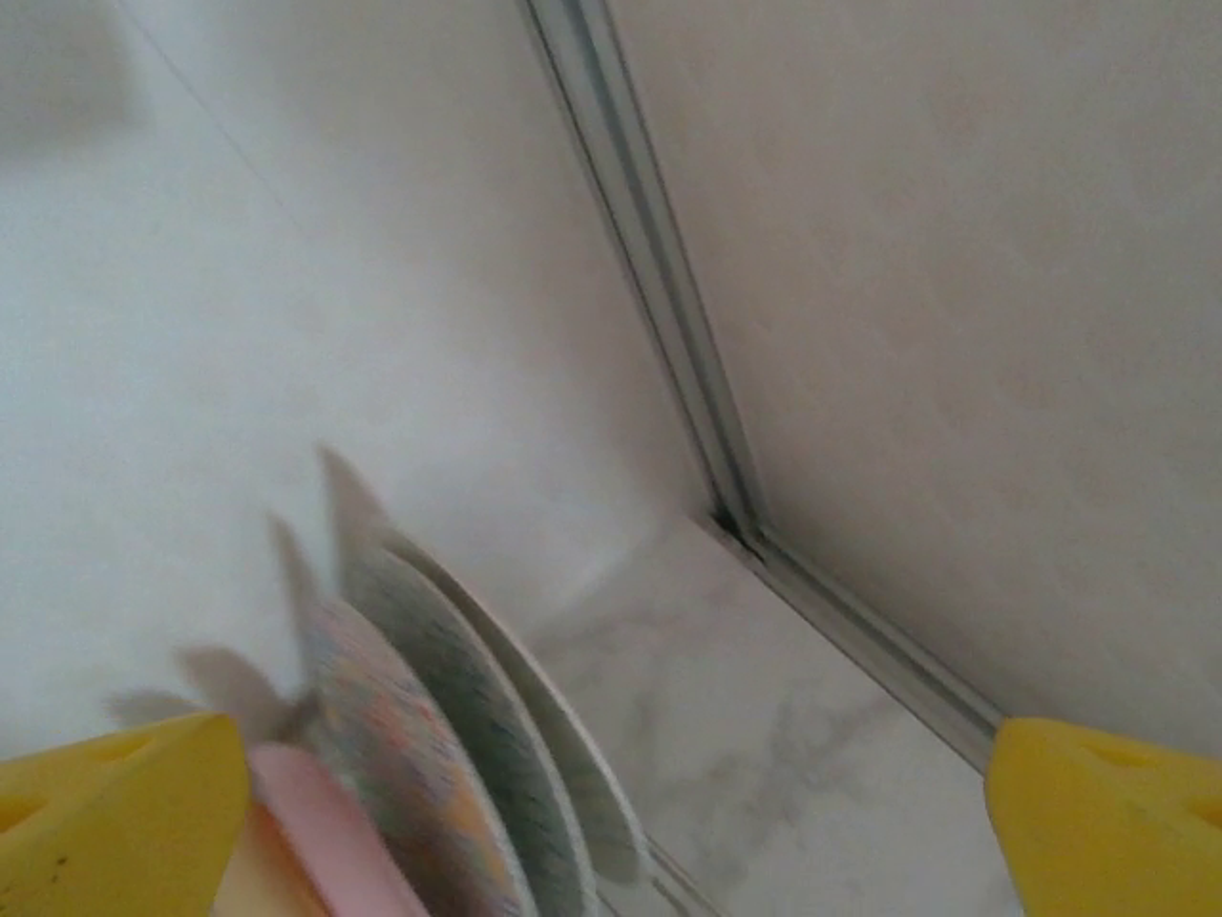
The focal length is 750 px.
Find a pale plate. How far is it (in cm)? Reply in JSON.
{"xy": [613, 830], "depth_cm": 35.0}
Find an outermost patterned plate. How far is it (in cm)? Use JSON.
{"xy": [409, 768], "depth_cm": 42.2}
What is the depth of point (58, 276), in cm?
32.2
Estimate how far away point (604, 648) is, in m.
0.594
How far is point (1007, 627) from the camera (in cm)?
44.0
